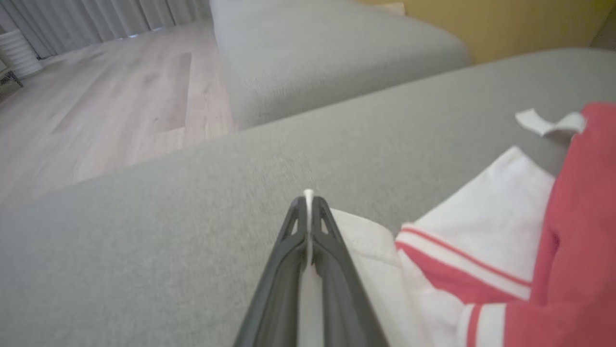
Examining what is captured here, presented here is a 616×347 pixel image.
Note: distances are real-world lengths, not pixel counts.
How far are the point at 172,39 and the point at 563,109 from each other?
2.934m

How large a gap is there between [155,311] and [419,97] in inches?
12.84

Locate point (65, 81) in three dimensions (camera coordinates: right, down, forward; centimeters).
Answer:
(-193.8, -81.7, 176.9)

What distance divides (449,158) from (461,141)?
0.029 meters

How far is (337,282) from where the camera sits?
0.065 metres

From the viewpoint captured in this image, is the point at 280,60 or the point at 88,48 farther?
the point at 88,48

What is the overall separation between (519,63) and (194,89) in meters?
1.434

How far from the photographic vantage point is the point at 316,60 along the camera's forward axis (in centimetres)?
47.7

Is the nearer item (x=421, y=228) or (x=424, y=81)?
(x=421, y=228)

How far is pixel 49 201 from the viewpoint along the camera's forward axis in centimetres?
23.7

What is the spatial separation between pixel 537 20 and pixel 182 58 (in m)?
2.061

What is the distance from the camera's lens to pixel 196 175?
227 millimetres

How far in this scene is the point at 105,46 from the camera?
2490 millimetres

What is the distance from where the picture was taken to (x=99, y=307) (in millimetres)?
143

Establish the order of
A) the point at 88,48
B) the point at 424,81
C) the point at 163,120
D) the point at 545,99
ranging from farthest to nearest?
the point at 88,48 → the point at 163,120 → the point at 424,81 → the point at 545,99

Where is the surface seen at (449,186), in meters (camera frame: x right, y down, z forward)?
(0.106, 0.002, 0.174)

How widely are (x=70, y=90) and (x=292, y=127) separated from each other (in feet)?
7.286

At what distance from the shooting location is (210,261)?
155 millimetres

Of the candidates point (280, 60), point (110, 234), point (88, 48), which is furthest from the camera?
point (88, 48)

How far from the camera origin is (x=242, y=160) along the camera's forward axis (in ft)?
0.772

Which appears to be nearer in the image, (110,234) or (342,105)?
(110,234)

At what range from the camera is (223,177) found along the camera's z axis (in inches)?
8.56

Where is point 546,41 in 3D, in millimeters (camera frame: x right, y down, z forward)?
(532, -316, 488)
